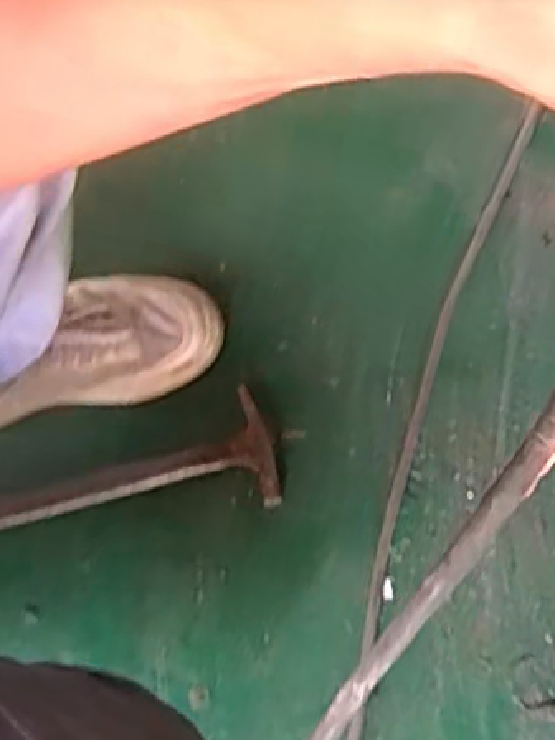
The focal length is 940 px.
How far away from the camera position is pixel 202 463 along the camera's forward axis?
2.491 feet

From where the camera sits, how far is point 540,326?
2.623ft

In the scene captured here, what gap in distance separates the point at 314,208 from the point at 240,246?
74mm

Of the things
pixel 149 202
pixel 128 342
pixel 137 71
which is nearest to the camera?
pixel 137 71

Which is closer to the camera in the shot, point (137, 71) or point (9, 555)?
point (137, 71)

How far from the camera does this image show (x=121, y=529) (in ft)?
2.53

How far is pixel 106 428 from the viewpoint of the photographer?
80.7 centimetres

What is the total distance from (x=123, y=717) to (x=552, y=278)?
1.679 feet

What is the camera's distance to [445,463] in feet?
2.53

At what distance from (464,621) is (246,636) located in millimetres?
173

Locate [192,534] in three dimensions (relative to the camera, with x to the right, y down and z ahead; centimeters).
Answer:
(-7.0, 13.5, 77.0)

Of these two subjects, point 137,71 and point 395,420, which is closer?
point 137,71

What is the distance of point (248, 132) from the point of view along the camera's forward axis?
83.3 centimetres

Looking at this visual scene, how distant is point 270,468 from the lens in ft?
2.49

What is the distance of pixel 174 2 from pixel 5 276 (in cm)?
23.3

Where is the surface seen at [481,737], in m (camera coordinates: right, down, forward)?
(0.157, 0.282, 0.713)

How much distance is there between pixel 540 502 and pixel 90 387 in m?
0.38

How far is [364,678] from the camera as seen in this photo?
43.6 centimetres

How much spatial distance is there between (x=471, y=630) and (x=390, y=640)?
0.35 meters

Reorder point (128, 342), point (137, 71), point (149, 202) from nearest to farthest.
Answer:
point (137, 71) < point (128, 342) < point (149, 202)

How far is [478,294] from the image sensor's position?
810 millimetres

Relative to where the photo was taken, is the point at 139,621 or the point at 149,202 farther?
the point at 149,202

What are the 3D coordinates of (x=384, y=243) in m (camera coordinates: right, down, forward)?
(0.093, -0.111, 0.822)
